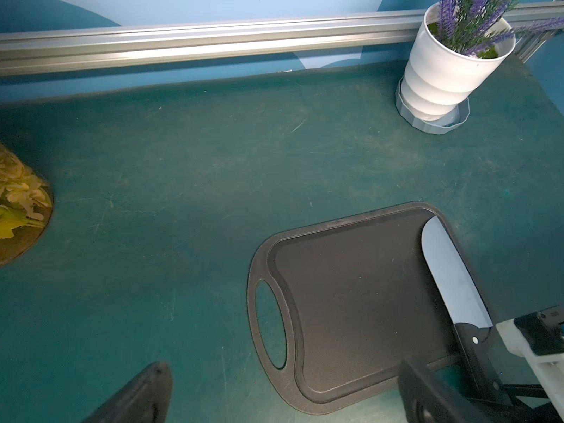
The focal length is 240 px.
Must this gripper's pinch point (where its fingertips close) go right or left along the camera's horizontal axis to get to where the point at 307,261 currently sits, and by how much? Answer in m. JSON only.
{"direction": "right", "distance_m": 0.032}

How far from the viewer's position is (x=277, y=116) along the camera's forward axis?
1.294ft

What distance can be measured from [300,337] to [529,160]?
480 millimetres

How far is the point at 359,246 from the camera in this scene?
0.320 meters

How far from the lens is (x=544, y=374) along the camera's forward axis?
0.589 feet

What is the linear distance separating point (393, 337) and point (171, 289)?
0.895ft

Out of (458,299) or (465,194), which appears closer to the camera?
(458,299)

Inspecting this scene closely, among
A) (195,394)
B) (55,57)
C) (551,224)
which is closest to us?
(195,394)

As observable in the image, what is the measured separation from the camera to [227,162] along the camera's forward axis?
0.354 m

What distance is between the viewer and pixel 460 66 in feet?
1.063

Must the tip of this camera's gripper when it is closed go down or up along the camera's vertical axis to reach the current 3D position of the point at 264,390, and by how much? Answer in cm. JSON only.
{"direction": "down", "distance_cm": 12.7}

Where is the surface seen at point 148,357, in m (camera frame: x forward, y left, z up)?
(0.252, 0.145, -0.149)

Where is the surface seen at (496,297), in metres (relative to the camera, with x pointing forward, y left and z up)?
(0.309, -0.290, -0.109)

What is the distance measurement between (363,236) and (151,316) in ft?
0.921

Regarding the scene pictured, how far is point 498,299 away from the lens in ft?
1.012

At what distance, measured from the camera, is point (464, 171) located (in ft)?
1.261

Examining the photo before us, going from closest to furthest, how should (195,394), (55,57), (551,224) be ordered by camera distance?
(195,394) < (55,57) < (551,224)

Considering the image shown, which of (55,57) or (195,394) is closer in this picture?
(195,394)

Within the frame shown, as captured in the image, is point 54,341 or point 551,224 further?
point 551,224

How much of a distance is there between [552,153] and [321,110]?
16.33 inches

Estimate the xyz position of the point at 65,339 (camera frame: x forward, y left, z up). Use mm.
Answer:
(254, 234, -130)

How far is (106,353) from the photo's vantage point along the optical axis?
0.825 ft

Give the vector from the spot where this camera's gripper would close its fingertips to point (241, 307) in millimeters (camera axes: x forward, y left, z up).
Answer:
(187, 50, -53)

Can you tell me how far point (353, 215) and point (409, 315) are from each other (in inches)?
5.48

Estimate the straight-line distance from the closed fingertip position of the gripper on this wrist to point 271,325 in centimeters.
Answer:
19.6

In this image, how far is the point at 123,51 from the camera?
34.4cm

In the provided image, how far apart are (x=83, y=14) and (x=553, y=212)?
73.3 centimetres
